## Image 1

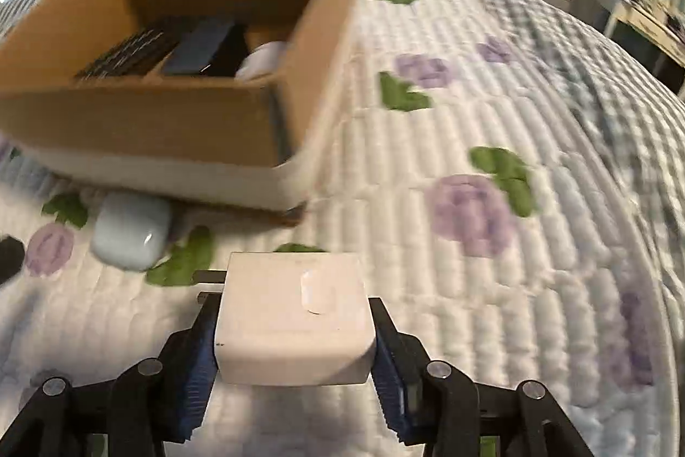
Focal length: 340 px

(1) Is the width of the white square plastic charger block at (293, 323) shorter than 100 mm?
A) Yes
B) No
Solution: A
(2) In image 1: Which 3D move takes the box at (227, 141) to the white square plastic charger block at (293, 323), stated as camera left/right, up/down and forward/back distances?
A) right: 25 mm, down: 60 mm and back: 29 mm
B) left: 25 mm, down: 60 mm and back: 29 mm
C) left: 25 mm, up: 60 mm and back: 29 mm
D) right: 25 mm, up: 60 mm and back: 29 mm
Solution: A
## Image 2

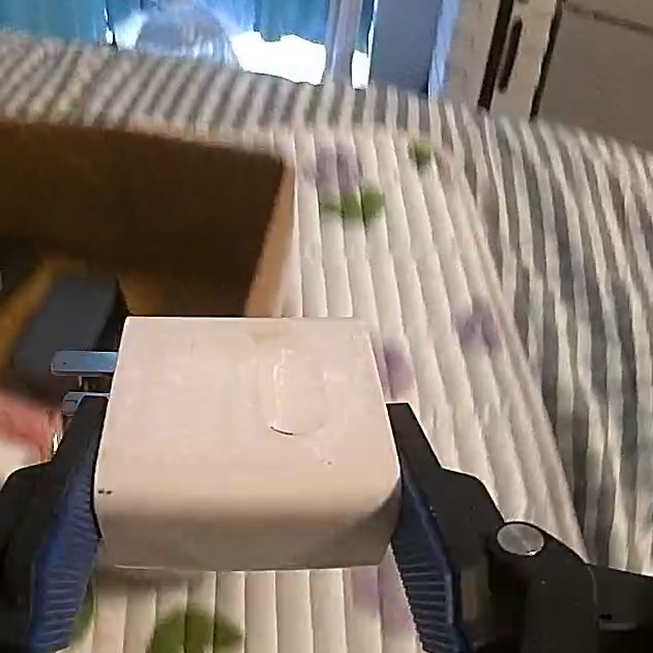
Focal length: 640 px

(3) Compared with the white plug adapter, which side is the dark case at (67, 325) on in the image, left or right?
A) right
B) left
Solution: B
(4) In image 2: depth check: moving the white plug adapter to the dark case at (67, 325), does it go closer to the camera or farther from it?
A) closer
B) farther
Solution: B
